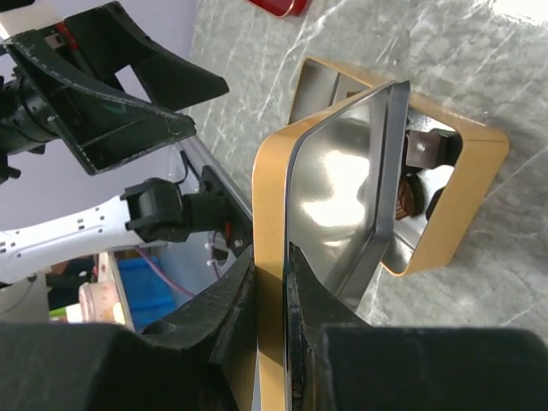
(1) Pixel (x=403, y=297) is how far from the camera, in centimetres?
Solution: Approximately 34.5 cm.
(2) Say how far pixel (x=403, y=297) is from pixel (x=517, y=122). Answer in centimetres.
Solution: Approximately 17.1 cm.
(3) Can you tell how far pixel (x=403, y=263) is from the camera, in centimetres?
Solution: Approximately 30.3 cm.
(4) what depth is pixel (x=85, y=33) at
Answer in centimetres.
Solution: Approximately 31.6 cm.
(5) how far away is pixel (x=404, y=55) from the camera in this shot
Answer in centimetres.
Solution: Approximately 32.5 cm.
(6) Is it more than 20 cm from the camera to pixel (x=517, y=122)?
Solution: Yes.
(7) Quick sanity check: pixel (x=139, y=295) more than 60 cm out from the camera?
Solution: Yes.
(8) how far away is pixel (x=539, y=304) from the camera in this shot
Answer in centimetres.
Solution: Approximately 24.6 cm.
